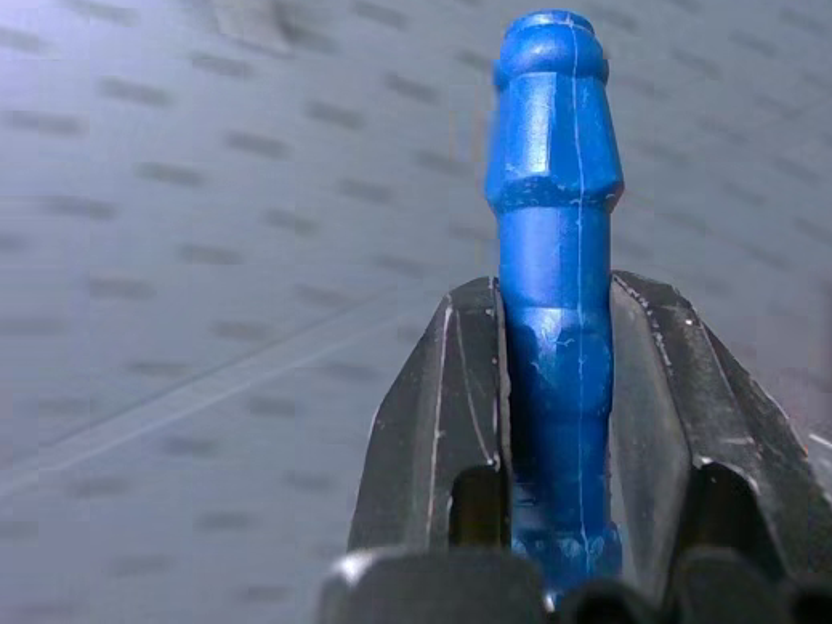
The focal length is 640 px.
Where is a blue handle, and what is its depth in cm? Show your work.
Pixel: (555, 182)
Endpoints: (554, 10), (554, 594)
Size in pixels = 594 - 10 = 584 px
Real size ~ 8.4 cm
Depth = focal length * real size / size in pixels = 640 * 8.4 / 584 = 9.2 cm
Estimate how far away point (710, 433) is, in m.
0.065
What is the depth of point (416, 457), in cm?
6.4
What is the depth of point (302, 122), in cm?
18.3
